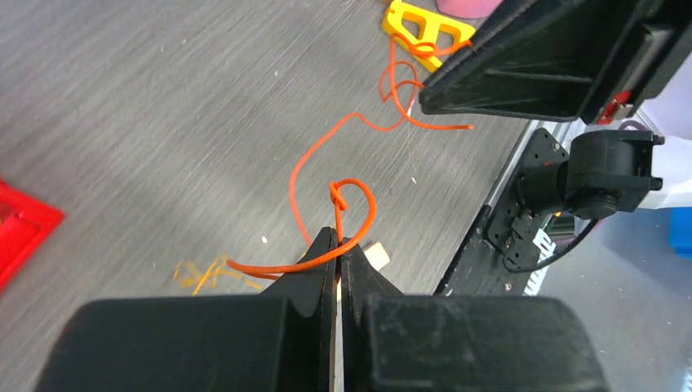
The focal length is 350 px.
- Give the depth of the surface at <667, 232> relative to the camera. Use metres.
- 0.604 m.
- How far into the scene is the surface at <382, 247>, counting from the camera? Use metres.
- 0.389 m.
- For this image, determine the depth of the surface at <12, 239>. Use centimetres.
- 23.8 cm.
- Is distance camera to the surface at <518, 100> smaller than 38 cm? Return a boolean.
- True
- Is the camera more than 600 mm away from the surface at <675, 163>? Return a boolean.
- False
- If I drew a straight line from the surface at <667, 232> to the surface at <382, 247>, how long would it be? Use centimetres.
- 56.0 cm.
